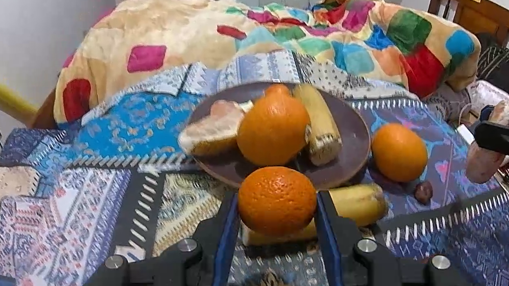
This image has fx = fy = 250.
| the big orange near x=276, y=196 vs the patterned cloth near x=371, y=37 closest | big orange |
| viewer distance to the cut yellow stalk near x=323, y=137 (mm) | 226 |
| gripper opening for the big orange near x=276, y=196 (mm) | 34 |
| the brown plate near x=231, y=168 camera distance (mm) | 221 |
